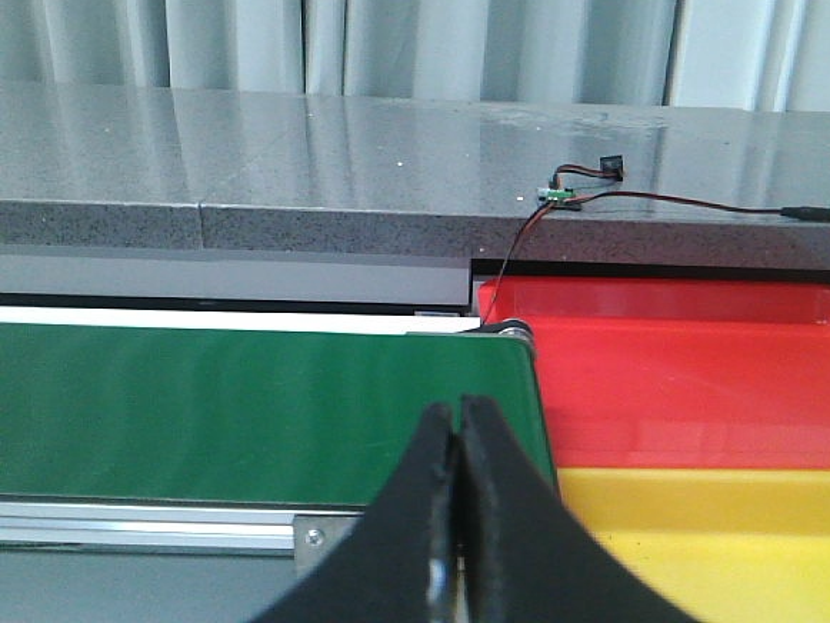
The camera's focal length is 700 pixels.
<question>Should you shift left or right to be lined up with the green conveyor belt?</question>
<answer>left</answer>
<question>does the gripper need to shift left to line up with the yellow tray at 737,545
(yes/no)</question>
<answer>no</answer>
<question>Quick one: lateral offset from the jaws to the red tray at 665,373? (in metres)</question>
<answer>right by 0.151 metres</answer>
<question>How far back from the lens is the red tray at 665,373? (in metres)</question>
<answer>approximately 0.523 metres</answer>
<question>Along the approach axis only, how far from the fingertips to the yellow tray at 737,545? (in metres)</question>
<answer>approximately 0.193 metres</answer>
